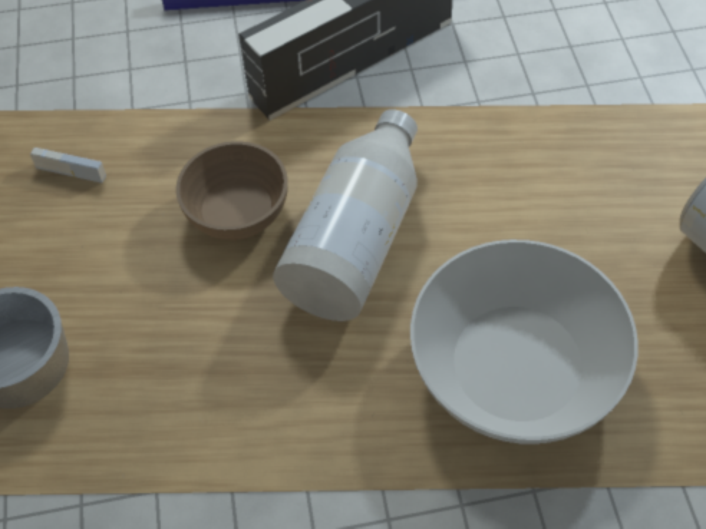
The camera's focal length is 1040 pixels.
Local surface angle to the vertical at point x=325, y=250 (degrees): 87 deg
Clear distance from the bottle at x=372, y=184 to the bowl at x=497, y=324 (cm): 3.5cm
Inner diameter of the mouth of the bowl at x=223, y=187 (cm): 7.5cm
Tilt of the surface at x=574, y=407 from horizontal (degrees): 40 deg
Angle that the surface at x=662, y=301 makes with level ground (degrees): 0 deg
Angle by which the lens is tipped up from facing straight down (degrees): 33 deg
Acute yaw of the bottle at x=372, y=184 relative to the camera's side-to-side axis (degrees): 68 deg
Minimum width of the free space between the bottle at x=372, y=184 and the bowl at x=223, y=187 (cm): 2.0cm
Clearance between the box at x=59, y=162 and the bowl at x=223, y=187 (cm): 6.9cm
